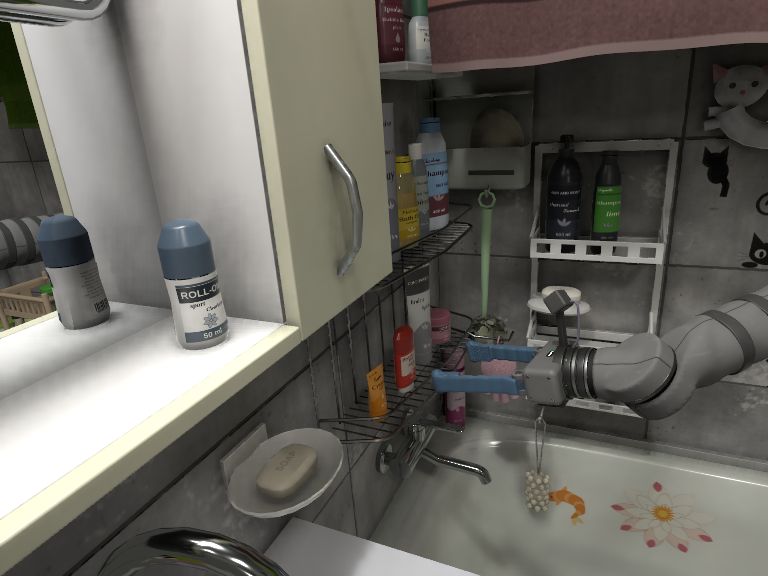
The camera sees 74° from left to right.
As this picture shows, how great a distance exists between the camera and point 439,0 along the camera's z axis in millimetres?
705

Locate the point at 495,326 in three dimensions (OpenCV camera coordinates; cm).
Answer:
(24.3, 8.4, 110.1)

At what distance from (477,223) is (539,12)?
0.555 m

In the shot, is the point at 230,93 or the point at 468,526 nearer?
the point at 230,93

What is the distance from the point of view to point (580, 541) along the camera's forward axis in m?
1.238

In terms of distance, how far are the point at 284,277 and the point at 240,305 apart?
6.1 cm

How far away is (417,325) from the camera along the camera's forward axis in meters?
0.971

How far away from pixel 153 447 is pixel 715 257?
3.533 ft

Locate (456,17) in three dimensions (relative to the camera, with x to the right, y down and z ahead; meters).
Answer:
(0.100, -0.373, 0.697)

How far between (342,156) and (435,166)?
1.661ft

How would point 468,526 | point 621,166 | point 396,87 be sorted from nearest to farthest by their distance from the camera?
1. point 396,87
2. point 621,166
3. point 468,526

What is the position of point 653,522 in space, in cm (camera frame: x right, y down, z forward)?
(61.8, 53.7, 115.9)

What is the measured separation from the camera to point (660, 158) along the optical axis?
990mm

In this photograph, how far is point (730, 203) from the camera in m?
0.968

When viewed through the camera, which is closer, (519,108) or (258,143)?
(258,143)

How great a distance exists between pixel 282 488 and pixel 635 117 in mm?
922

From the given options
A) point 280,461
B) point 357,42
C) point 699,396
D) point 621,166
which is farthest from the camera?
point 699,396

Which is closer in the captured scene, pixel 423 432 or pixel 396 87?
pixel 396 87

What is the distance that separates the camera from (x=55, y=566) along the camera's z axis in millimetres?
409

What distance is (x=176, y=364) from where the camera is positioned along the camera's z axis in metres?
0.386

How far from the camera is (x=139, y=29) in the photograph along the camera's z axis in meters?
0.404

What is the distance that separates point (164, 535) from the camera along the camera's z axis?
336 millimetres

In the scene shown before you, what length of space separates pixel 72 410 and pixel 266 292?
168 millimetres
